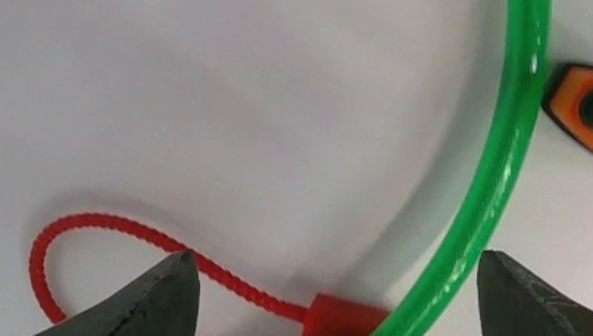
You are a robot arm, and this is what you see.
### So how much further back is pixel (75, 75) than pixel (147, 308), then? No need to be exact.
around 5in

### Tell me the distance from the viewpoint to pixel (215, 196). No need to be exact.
around 9in

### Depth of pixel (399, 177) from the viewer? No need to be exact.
around 8in

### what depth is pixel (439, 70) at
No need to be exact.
around 8in

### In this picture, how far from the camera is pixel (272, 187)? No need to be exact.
around 9in

